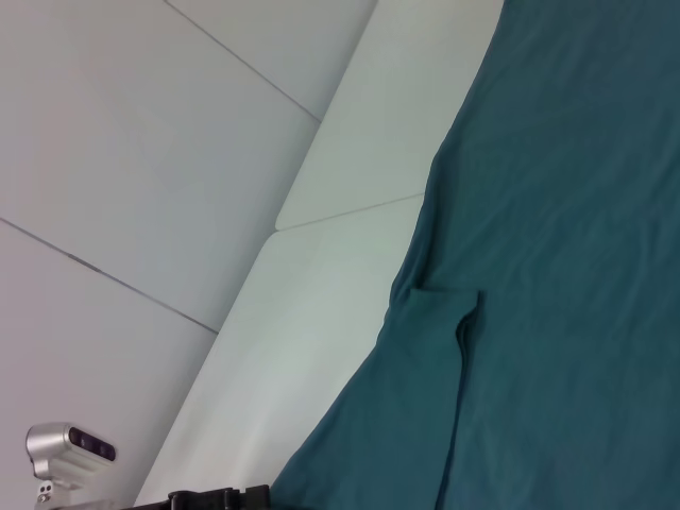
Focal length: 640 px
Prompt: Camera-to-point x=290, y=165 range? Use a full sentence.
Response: Seen from the camera, point x=290, y=165 lies at a depth of 1027 mm.

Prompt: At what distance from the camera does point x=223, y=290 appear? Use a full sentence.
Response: The camera's distance to point x=223, y=290 comes out to 969 mm.

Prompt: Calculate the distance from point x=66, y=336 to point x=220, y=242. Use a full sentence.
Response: Point x=66, y=336 and point x=220, y=242 sit about 246 mm from each other.

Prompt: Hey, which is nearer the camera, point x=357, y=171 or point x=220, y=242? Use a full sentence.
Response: In the depth comparison of point x=357, y=171 and point x=220, y=242, the closer one is point x=357, y=171.

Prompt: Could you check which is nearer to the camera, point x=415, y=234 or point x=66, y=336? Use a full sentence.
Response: Of point x=415, y=234 and point x=66, y=336, the one in front from the camera's view is point x=415, y=234.

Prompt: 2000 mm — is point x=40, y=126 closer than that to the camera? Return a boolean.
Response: True

